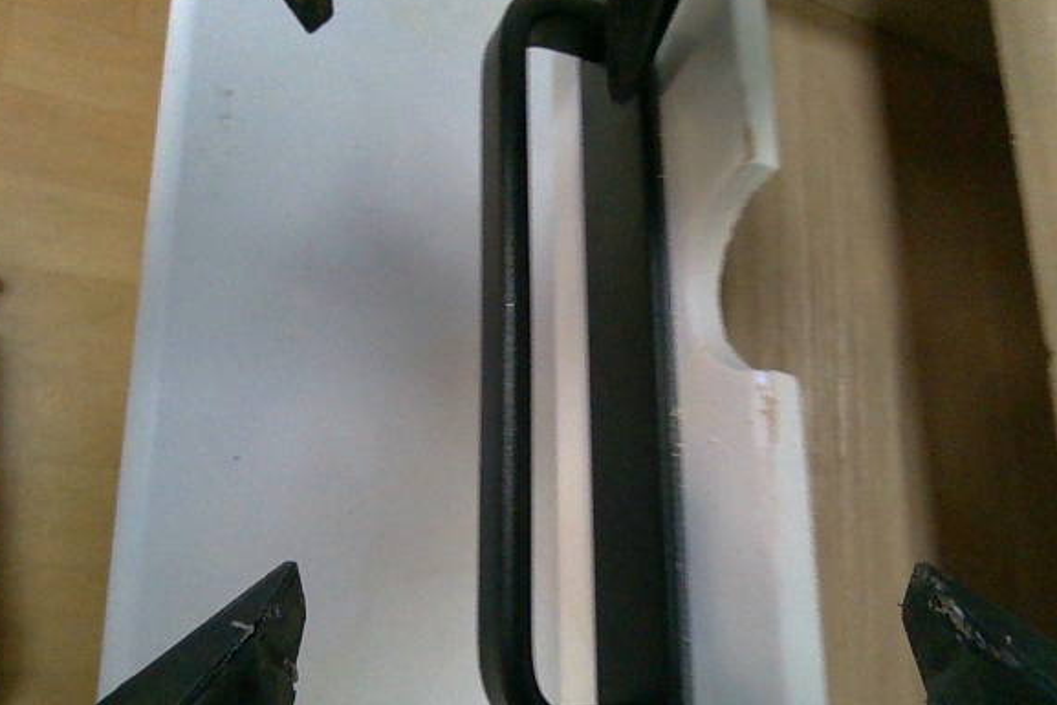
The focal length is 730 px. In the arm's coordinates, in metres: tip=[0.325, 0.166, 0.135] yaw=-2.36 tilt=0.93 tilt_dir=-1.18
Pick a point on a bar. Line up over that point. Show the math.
Bar: at (502, 374)
Where the gripper would land: (482, 598)
Gap right in the picture ~ 0.001 m
Gap up in the picture ~ 0.042 m
Picture right, in the arm's axes = (cos(yaw), sin(yaw)) = (cos(-2.36), sin(-2.36)) = (-0.710, -0.704)
Picture up, in the arm's axes = (-sin(yaw), cos(yaw)) = (0.704, -0.710)
Move = gap right * picture right + gap up * picture up = 0.001 * (-0.710, -0.704) + 0.042 * (0.704, -0.710) = (0.029, -0.031) m
New position = tip + move = (0.325, 0.166) + (0.029, -0.031) = (0.354, 0.135) m
Length of the move = sqrt(0.029**2 + (-0.031)**2) = 0.042 m
Lined up before moving (within 0.02 m)? 0.042 >= 0.02, so no
